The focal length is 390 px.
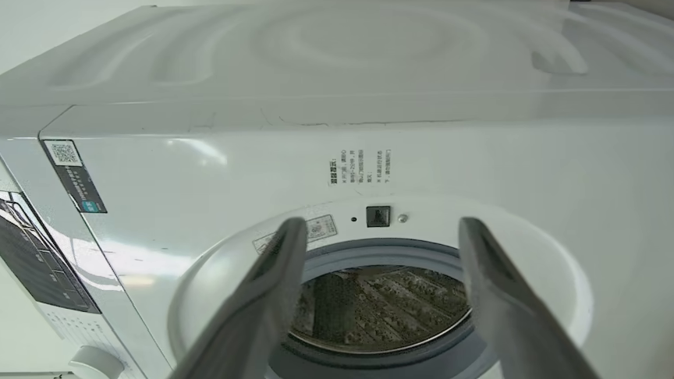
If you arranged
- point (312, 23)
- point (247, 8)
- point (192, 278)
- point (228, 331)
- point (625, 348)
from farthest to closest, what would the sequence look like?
point (247, 8)
point (312, 23)
point (625, 348)
point (192, 278)
point (228, 331)

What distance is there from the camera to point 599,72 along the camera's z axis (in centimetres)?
36.5

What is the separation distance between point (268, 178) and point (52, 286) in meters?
0.268

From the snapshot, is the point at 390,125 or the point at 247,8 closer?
the point at 390,125

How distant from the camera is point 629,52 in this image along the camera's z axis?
429mm

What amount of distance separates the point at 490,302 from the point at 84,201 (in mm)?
342

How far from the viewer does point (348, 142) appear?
0.291 m

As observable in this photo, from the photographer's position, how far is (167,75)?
39.1 centimetres

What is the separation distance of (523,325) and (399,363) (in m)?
0.600

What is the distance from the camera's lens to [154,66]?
414 millimetres

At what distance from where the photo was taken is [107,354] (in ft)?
1.532

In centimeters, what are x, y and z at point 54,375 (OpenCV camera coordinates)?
(-99.7, 65.9, 139.4)

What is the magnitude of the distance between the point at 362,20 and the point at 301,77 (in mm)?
303

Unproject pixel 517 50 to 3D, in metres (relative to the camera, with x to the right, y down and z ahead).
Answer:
(0.213, -0.165, 0.438)

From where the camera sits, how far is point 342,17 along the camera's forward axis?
0.631 metres

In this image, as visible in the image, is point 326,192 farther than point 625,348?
No

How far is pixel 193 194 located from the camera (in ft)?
1.052

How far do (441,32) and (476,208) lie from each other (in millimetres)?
304

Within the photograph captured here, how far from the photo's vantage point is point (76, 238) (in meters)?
0.353

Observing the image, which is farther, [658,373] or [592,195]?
[658,373]

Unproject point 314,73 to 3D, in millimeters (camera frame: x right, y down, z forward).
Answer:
(-21, -113, 385)

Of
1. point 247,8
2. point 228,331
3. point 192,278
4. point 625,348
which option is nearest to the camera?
point 228,331

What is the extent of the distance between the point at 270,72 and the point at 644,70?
15.23 inches
